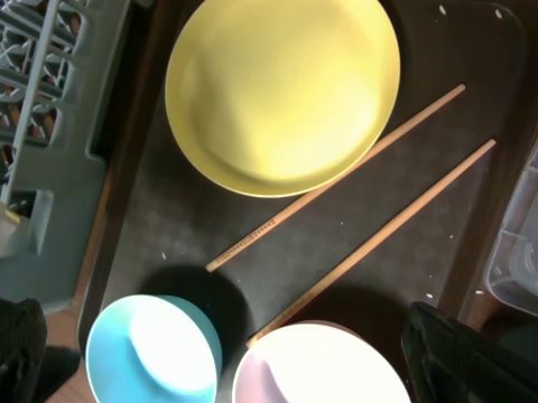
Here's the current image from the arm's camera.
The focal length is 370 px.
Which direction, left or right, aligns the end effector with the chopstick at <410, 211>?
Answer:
Right, I think.
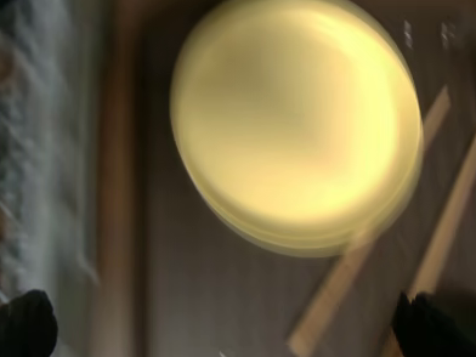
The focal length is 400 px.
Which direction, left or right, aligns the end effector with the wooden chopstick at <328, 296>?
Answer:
Right, I think.
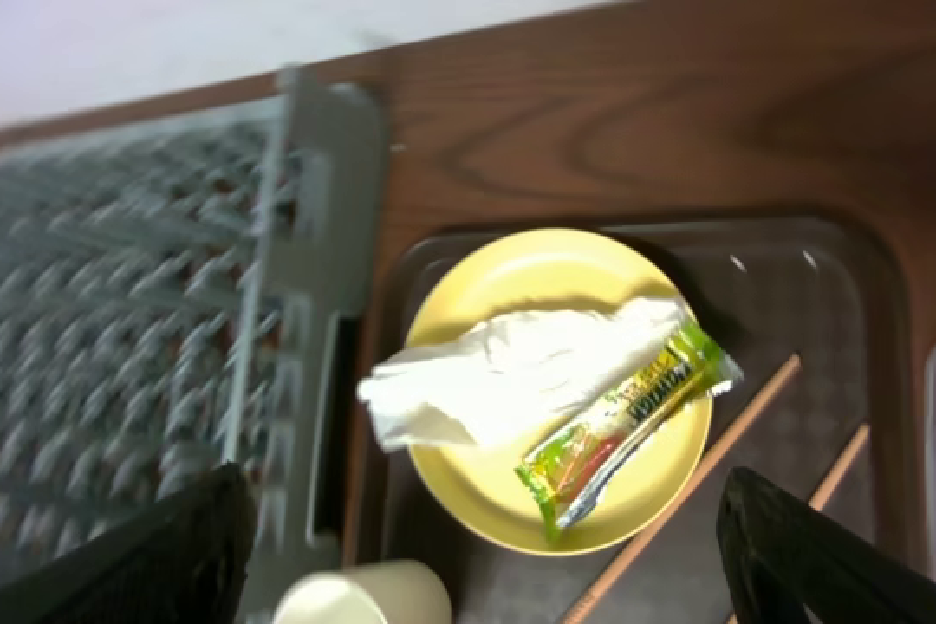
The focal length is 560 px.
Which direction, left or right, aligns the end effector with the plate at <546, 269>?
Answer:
Right, I think.
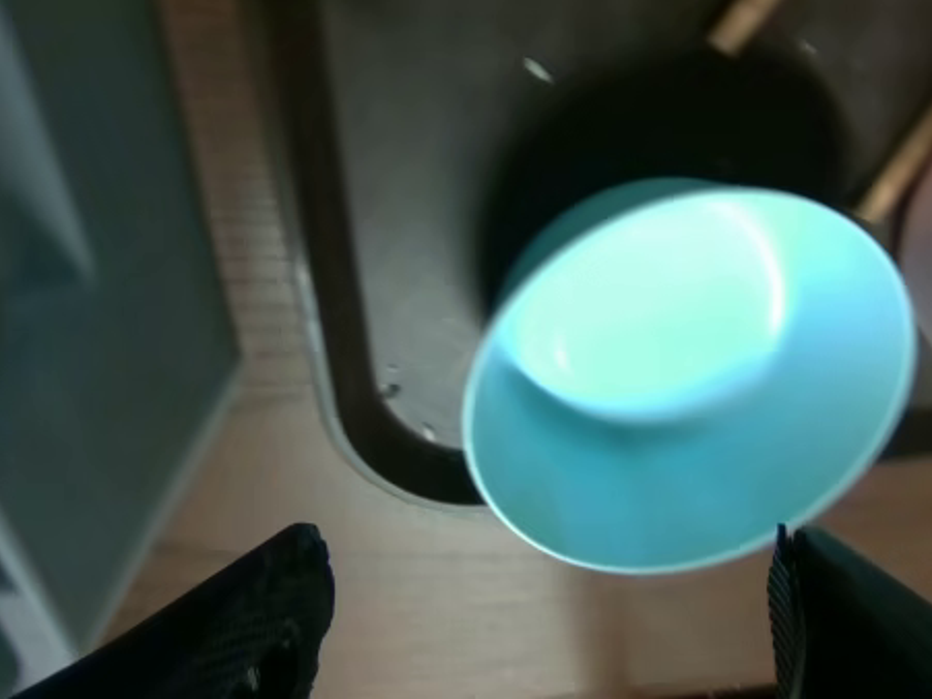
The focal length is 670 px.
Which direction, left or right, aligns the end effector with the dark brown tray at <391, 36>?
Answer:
Left, I think.
